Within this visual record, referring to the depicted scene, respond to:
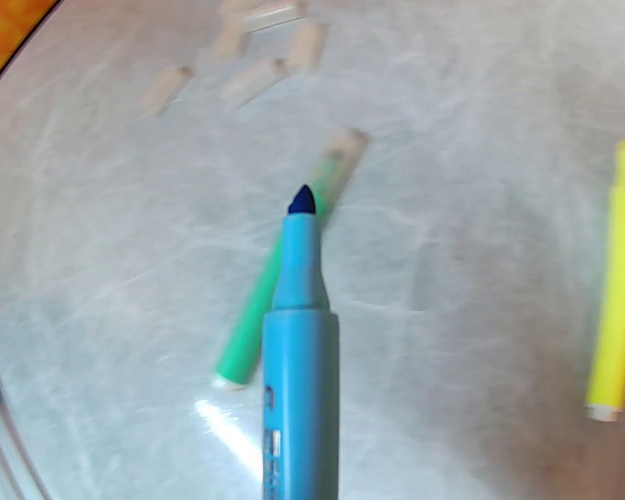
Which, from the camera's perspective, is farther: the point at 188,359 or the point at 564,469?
the point at 188,359

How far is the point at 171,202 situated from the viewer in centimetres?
25.5

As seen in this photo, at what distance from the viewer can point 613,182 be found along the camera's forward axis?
176mm

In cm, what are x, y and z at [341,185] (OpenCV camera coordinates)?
(1.4, -3.1, 22.0)

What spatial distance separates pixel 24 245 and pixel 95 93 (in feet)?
0.438

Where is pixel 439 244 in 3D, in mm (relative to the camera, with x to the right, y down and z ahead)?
(56, -3, 196)

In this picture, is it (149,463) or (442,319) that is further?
(149,463)

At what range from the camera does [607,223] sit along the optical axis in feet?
0.565

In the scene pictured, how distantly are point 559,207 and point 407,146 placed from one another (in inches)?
3.10

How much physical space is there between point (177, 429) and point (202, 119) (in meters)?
0.179

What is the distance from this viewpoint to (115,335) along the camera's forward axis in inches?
9.44

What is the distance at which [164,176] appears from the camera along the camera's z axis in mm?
264

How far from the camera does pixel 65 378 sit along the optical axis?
0.244 m

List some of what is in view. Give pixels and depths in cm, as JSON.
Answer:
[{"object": "uncapped blue pen", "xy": [300, 349], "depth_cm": 7.9}]

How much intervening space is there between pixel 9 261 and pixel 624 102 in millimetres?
423

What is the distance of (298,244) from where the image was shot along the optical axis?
3.46 inches

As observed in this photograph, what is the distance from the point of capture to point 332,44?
25.5 cm

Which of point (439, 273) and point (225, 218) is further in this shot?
point (225, 218)
